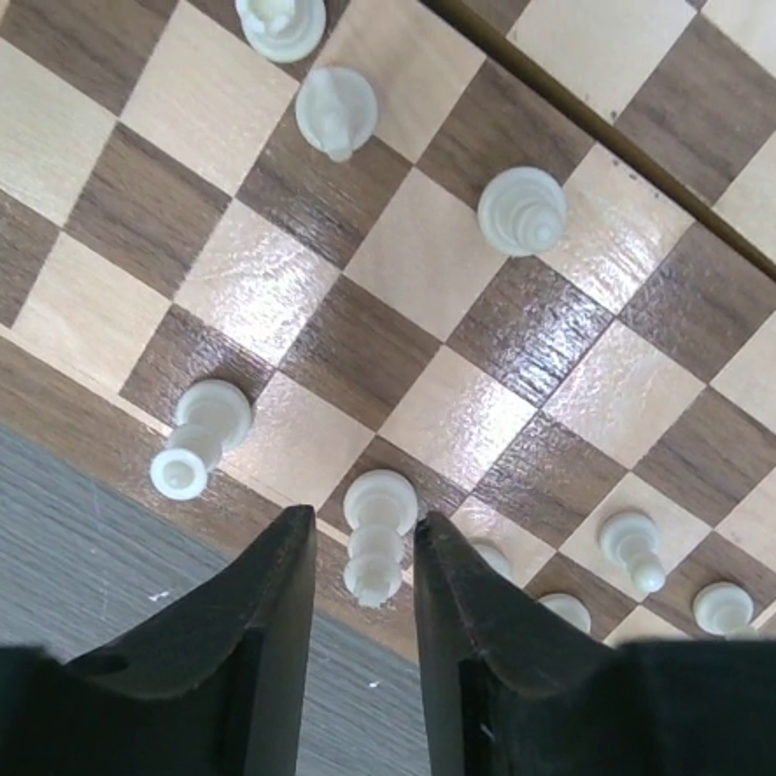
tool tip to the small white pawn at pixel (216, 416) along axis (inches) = 1.6
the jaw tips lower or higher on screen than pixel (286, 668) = higher
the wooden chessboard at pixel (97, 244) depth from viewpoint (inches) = 7.2
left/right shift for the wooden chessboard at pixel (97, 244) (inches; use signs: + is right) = -2.5
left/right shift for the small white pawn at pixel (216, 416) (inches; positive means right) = -1.4
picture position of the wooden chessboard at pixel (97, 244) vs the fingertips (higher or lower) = higher
